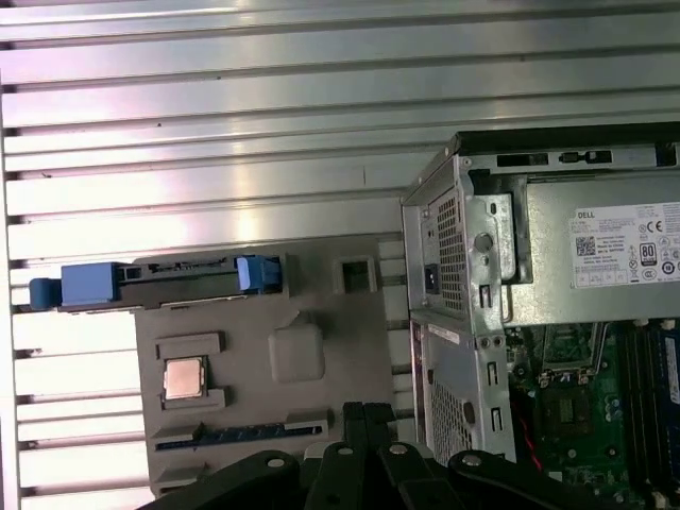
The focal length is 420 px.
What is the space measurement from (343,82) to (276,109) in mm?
67

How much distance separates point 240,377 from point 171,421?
0.069 metres

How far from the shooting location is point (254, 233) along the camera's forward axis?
14.91 inches

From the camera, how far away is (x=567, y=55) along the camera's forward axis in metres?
0.394

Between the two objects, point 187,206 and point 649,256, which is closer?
point 649,256

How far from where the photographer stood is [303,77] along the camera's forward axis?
1.266 feet

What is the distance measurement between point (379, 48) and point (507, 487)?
1.260 ft

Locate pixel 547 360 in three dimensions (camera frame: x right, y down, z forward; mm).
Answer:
(181, 87, 361)

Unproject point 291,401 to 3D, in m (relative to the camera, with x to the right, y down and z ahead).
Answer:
(-0.040, 0.123, 0.366)

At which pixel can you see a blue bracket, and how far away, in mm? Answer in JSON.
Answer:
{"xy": [91, 285], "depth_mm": 215}

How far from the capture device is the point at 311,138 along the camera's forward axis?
1.259 ft

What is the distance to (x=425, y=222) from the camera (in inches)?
13.82

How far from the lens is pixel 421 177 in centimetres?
29.2

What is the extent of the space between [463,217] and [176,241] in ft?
0.872

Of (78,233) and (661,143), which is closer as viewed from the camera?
(661,143)

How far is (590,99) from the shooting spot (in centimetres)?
39.2

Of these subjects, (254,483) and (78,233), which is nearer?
(254,483)

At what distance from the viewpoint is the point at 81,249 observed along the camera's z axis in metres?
0.375
